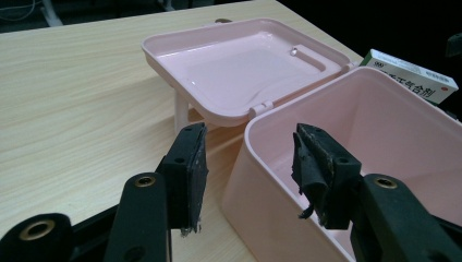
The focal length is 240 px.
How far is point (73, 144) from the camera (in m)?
0.27
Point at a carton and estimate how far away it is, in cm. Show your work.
Position in the image: (410, 76)
Edges: (370, 51), (449, 95)
Span in pixels = √((449 − 370)² + (95 − 51)²) = 90 px
True span ≈ 14.2 cm
Depth = focal length × true span ÷ span in pixels = 240 × 14.2 ÷ 90 = 37.9 cm
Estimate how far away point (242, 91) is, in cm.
25.2
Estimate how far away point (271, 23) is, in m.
0.36
